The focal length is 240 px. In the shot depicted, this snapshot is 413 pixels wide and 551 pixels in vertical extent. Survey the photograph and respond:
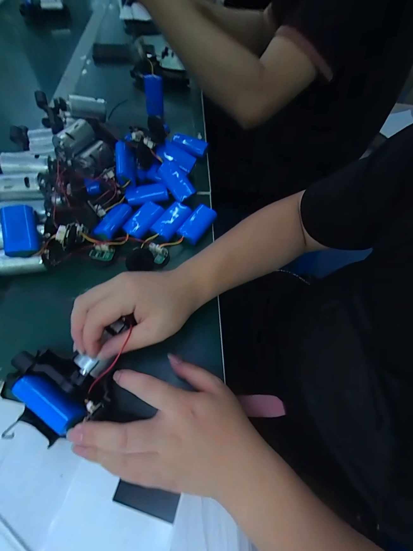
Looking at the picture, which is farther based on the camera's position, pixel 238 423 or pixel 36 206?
pixel 36 206

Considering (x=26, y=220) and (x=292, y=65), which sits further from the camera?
(x=292, y=65)

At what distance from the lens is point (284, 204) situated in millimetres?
351

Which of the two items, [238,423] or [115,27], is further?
[115,27]

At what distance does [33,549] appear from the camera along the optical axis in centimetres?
20.5

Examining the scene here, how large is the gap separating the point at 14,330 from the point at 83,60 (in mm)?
738

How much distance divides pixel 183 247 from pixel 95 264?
0.425ft

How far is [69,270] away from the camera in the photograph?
341 millimetres

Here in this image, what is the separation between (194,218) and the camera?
37.2 centimetres

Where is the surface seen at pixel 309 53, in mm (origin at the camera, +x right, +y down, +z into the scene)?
(155, -335, 363)

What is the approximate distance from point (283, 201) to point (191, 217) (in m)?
0.139

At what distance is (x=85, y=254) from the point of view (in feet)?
1.141

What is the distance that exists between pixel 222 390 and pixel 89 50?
35.80 inches

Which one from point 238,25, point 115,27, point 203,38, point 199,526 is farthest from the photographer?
point 115,27

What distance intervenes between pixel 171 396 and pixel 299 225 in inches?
10.86

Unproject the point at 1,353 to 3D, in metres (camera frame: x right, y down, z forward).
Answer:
(-0.239, 0.091, 0.280)

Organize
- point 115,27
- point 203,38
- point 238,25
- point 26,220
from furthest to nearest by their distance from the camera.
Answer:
point 115,27 > point 238,25 > point 203,38 > point 26,220

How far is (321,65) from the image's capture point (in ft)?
1.280

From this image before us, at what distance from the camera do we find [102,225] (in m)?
0.344

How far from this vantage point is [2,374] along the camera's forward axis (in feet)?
0.879

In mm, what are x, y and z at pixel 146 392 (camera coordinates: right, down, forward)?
(-55, 107, 220)

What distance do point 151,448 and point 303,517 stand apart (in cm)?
13.1

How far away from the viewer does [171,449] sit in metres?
0.202
